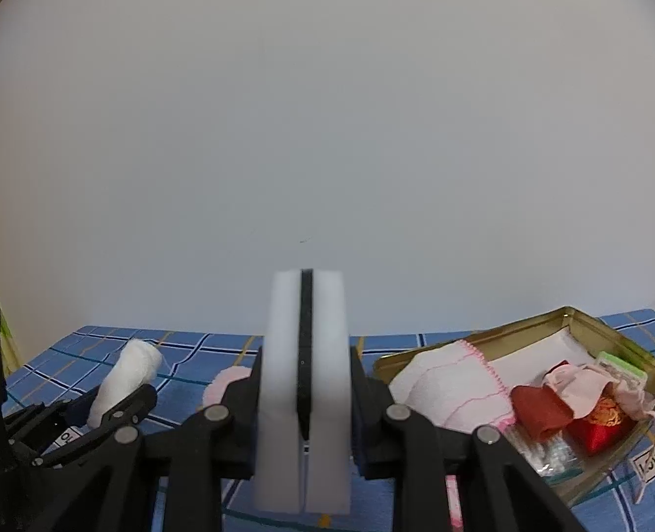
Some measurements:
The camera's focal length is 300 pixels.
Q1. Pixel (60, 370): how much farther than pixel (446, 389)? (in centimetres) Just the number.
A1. 16.1

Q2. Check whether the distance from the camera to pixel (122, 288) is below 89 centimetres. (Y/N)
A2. Y.

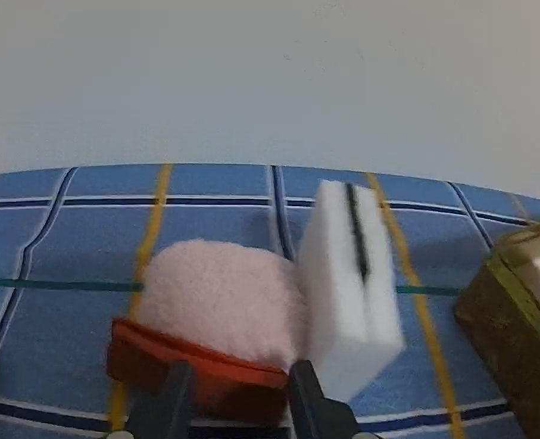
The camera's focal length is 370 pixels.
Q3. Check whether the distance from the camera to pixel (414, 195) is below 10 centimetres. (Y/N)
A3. N.

